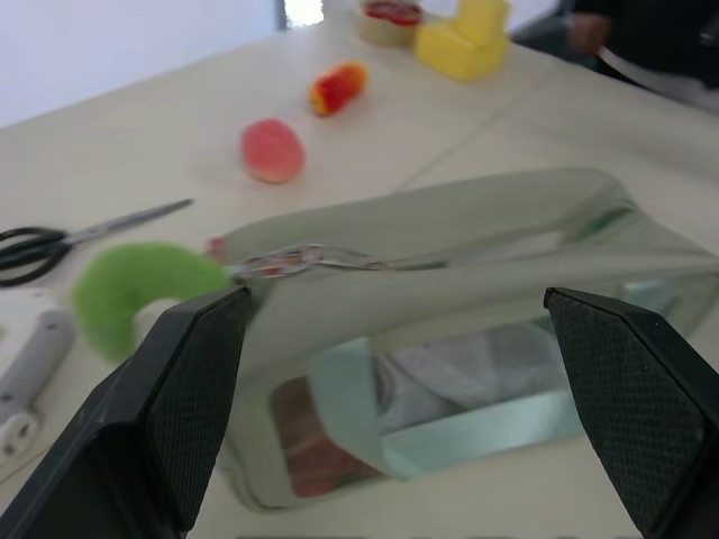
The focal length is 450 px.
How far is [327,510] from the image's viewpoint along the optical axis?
256 mm

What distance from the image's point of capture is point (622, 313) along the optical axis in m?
0.077

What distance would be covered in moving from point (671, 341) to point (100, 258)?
18.9 centimetres

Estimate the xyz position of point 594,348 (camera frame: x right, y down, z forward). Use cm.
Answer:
(4.4, 1.5, 8.3)

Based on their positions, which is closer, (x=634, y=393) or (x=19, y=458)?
(x=634, y=393)

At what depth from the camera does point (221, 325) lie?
3.31 inches

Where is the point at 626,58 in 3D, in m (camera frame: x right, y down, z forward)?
(0.499, -0.397, 0.823)

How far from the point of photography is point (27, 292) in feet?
1.120

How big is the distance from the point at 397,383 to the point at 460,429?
0.043m

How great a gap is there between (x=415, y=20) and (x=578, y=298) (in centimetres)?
72.2

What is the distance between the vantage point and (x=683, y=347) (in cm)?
6.9

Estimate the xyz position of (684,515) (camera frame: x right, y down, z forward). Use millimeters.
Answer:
(47, 35, 63)

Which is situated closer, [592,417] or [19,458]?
[592,417]

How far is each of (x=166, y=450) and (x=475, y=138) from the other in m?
0.552

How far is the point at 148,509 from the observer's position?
6.2cm

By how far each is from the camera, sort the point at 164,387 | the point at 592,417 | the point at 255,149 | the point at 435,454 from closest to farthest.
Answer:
1. the point at 164,387
2. the point at 592,417
3. the point at 435,454
4. the point at 255,149

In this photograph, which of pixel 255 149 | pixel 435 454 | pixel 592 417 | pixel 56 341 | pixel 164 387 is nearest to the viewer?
pixel 164 387

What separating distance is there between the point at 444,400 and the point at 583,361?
18.0cm

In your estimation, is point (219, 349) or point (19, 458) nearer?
point (219, 349)

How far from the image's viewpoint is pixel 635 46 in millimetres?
808

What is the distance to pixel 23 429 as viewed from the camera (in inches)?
10.93

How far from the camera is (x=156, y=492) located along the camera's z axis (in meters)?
0.063

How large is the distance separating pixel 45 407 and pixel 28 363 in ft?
0.108
